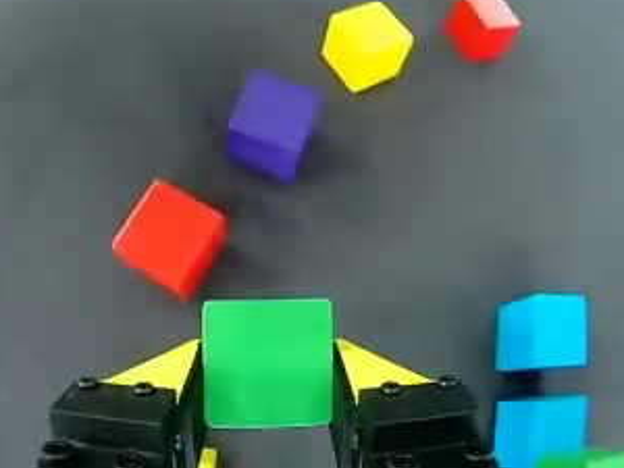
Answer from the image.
Q: The red cube at pixel column 169, row 236 vs the green cube at pixel column 267, row 360: how much deeper into the scene is the first? Round it.
A: The gap is 5 cm.
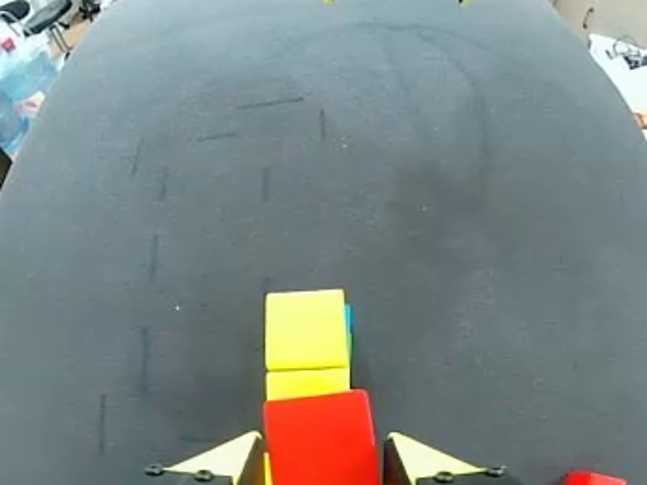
Q: The yellow cubes at pixel column 305, row 329 vs the red cube at pixel column 322, row 442: how much deeper into the scene is the first? Round it.
A: The gap is 5 cm.
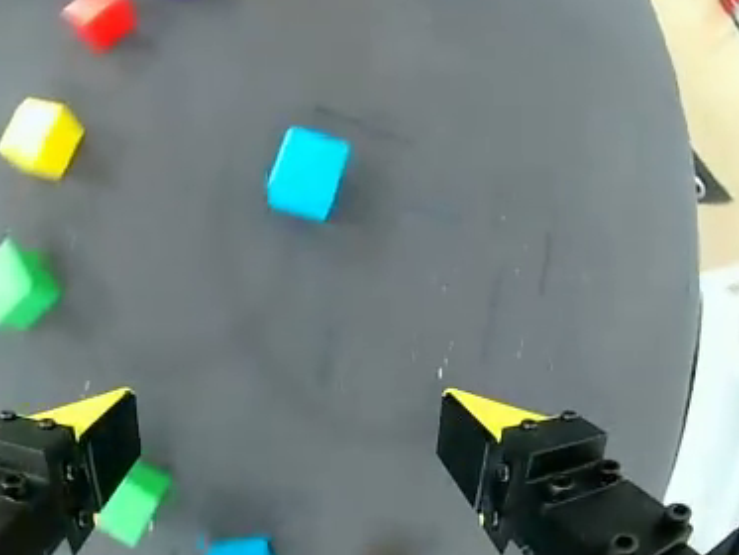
Q: The spot at column 631, row 155 vs the blue cube at pixel column 308, row 175: how much deeper into the scene is the first? Round it.
A: The gap is 9 cm.
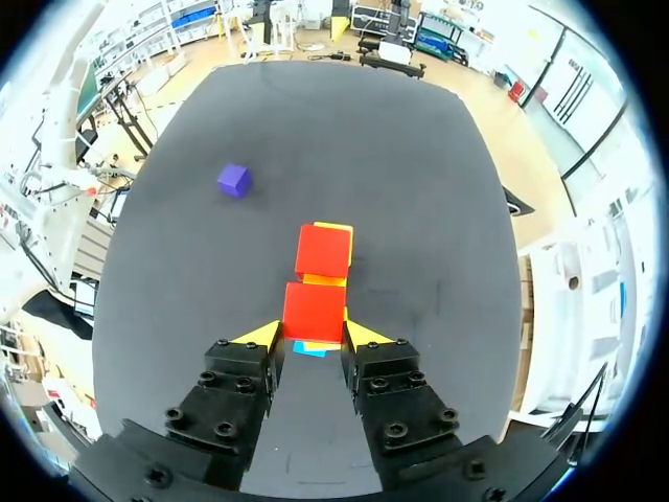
Q: The spot at column 272, row 118 vs the red cube at pixel column 315, row 312: how much deeper into the scene is the first? Round it.
A: The gap is 22 cm.
